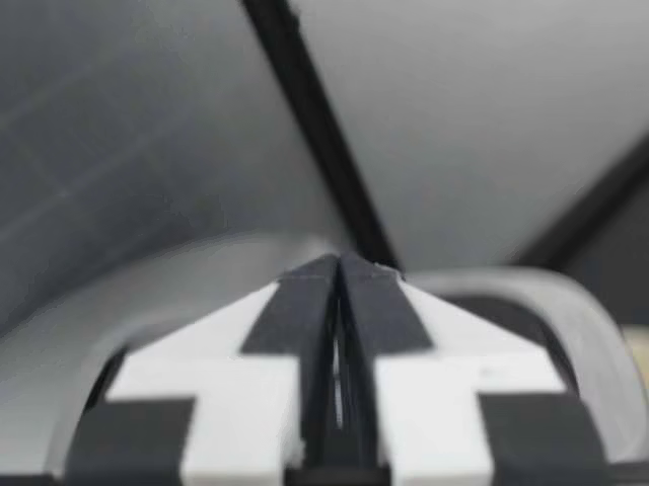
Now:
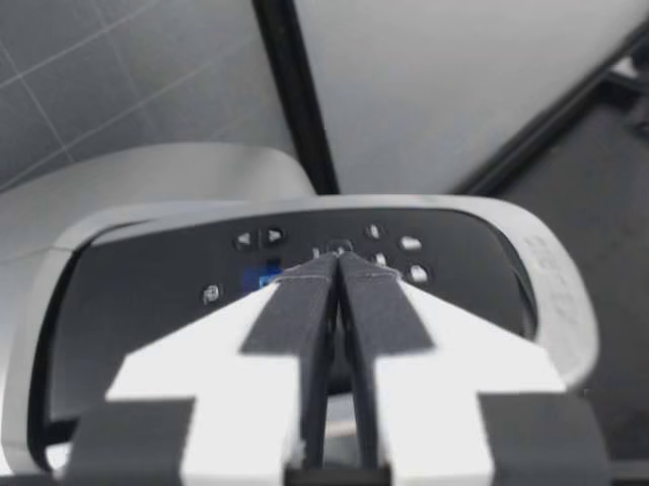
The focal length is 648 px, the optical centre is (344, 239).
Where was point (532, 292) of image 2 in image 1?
[576, 379]
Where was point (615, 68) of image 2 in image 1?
out of view
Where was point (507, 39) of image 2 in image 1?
[562, 96]
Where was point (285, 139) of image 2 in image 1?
[335, 226]
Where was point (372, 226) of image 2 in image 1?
hidden
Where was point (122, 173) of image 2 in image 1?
[157, 277]
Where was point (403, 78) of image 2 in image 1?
[452, 148]
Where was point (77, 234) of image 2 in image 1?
[109, 344]
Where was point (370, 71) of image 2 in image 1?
[416, 146]
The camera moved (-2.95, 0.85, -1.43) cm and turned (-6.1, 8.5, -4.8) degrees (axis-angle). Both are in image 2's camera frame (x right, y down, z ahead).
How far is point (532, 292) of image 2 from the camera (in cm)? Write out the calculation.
In image 1: (576, 379)
Lens distortion: small
Without the rotation = (576, 379) rotated by (6.1, -8.5, 4.8) degrees = (460, 318)
Parallax in x = 460 - 532 = -72 px
Pixels from centre = 460 - 344 = 116 px
Depth = (focal length * move right - pixels from centre * move ahead) / parallax = (648 * (-2.95) - 116 * (-1.43)) / (-72) = (-1911.6 - (-165.88)) / (-72) = -1745.72 / (-72) = 24.2 cm
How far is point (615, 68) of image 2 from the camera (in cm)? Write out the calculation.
In image 1: out of view, so can't triangulate
Estimated depth: about 73.8 cm
